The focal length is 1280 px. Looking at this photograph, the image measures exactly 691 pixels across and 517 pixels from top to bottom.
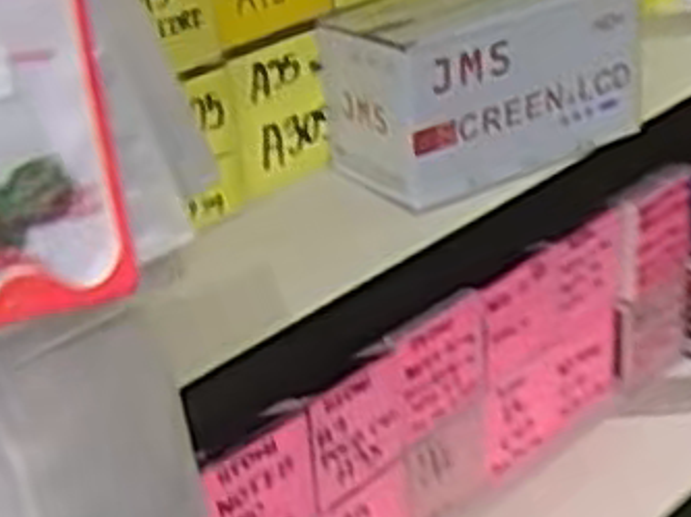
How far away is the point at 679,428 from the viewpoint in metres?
1.102

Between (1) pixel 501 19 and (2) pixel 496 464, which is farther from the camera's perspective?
(2) pixel 496 464

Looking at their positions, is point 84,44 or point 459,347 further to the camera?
point 459,347

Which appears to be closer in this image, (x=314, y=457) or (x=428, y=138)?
(x=428, y=138)

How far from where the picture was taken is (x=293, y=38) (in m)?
0.740

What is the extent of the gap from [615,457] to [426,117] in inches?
18.69

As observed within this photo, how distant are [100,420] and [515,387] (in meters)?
0.560

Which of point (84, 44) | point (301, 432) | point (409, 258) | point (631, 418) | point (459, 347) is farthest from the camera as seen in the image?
point (631, 418)

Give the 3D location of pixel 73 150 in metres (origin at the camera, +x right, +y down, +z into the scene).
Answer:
(-0.095, -0.038, 0.445)

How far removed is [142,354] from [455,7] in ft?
1.015

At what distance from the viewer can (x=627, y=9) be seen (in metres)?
0.764

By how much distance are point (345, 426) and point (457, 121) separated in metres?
0.258

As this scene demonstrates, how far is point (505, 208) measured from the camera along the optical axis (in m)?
0.733

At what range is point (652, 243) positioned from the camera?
1.108m

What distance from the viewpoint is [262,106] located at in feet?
2.421

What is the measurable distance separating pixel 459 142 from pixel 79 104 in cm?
32.4

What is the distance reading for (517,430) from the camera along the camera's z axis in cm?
105.1

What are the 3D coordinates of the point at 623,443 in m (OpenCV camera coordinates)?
(0.237, 0.158, 1.088)

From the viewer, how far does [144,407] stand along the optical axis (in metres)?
0.553

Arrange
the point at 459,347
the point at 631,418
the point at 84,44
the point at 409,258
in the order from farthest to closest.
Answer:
the point at 631,418
the point at 459,347
the point at 409,258
the point at 84,44

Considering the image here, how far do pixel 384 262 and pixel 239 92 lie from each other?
13.3 centimetres

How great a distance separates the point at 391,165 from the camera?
74.3cm

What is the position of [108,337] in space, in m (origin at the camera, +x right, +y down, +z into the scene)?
(-0.096, 0.032, 0.518)
